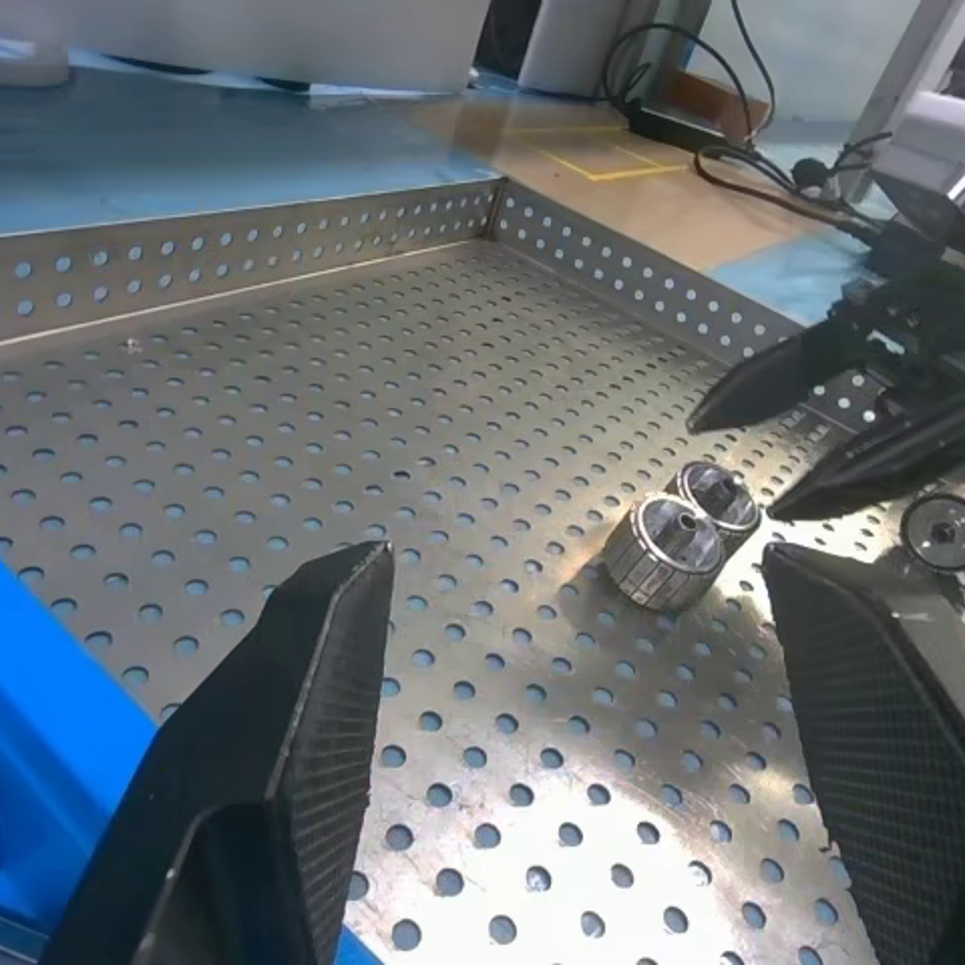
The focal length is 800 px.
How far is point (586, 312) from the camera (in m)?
0.446
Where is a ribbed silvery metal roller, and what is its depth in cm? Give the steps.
Pixel: (662, 553)
Edge pixels: (622, 518), (705, 589)
Size in the image = √((705 - 622)² + (589 - 518)²) = 109 px
Physical size ≈ 3.4 cm
Distance from the camera = focal length · physical size / size in the image = 800 · 3.4 / 109 = 25.0 cm
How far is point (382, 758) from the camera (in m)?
0.190
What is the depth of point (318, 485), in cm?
26.2
